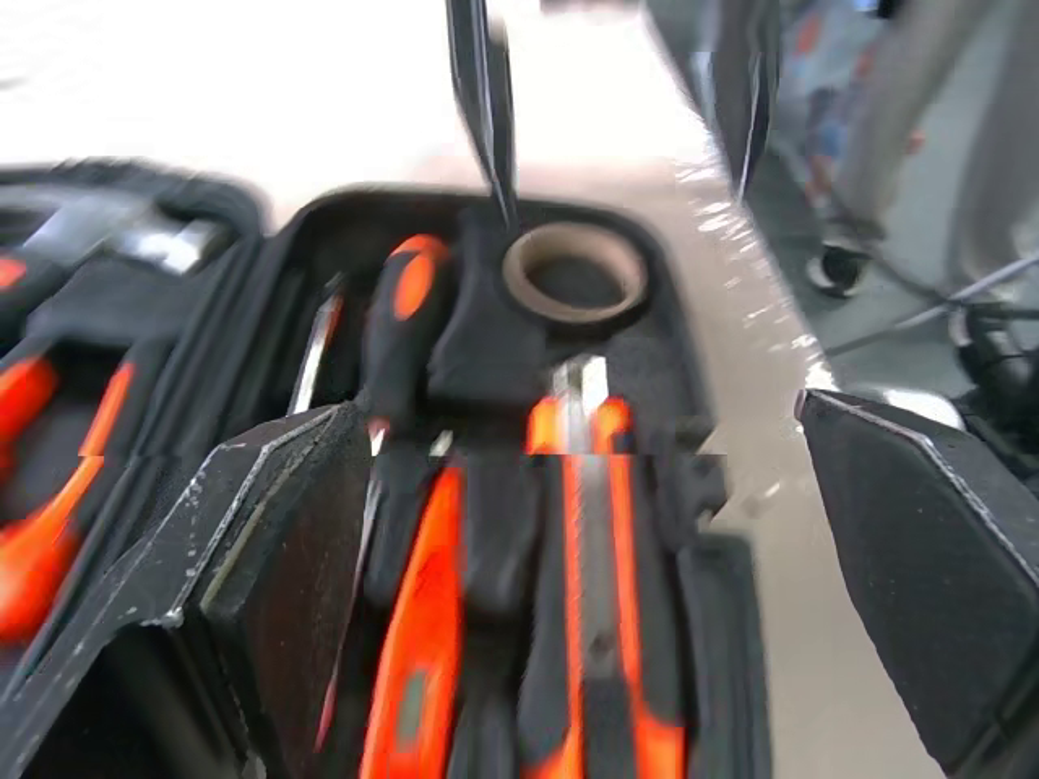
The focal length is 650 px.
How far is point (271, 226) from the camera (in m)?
0.253
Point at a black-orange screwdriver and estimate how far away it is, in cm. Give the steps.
Pixel: (409, 312)
Endpoints: (368, 326), (433, 346)
Apparent size = √((433 - 368)² + (346 - 326)²) = 68 px
Physical size ≈ 2.1 cm
Depth = focal length × physical size / apparent size = 650 × 2.1 / 68 = 20.1 cm
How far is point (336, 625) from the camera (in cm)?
8.0
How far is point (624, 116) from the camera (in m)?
0.332
